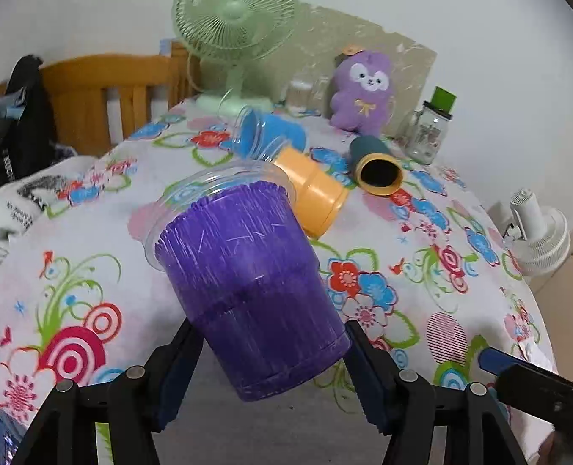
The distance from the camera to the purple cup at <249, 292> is 78 millimetres.
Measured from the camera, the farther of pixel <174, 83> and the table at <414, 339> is pixel <174, 83>.
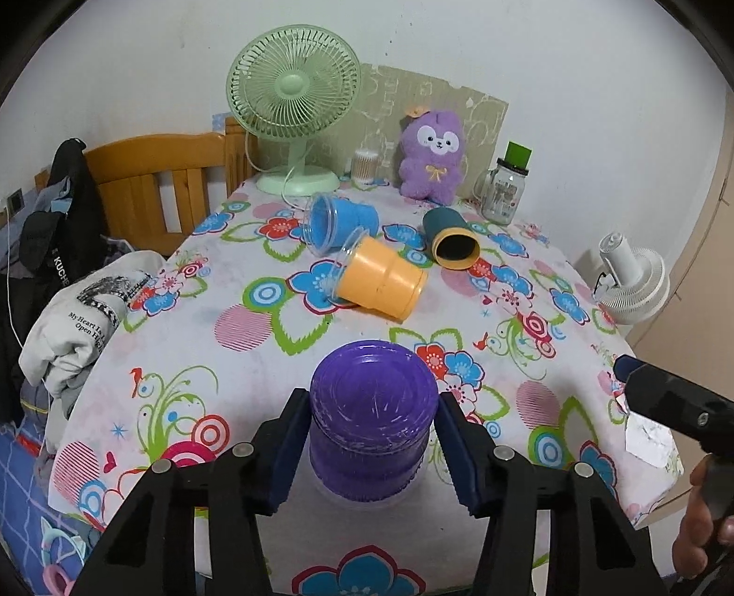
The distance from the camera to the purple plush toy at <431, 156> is 531 millimetres.
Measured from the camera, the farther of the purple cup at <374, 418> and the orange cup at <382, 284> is the orange cup.
